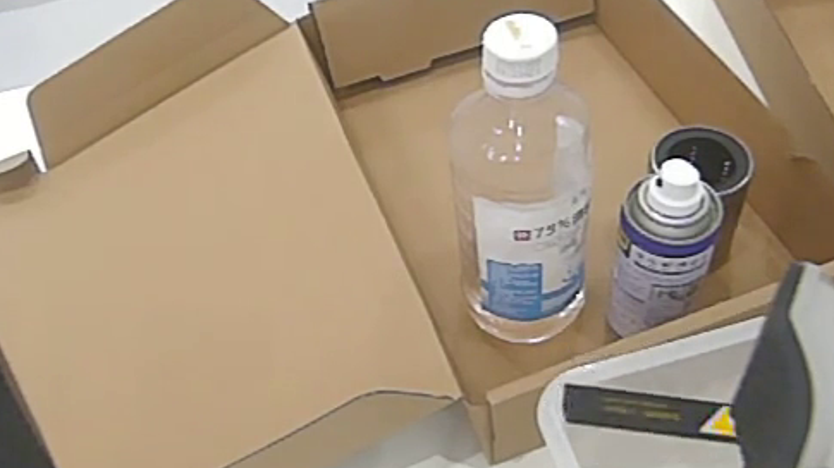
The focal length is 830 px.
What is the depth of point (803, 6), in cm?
58.9
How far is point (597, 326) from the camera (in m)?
0.448
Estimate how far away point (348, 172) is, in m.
0.461
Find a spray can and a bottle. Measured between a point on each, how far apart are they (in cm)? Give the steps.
Spray can: at (673, 215), depth ≈ 36.3 cm
Bottle: at (520, 140), depth ≈ 35.0 cm
Gap across the image ≈ 7.7 cm
Depth gap = 36.3 − 35.0 = 1.3 cm
Distance = √(gap across the image² + depth gap²) = √(7.7² + 1.3²) = 7.8 cm
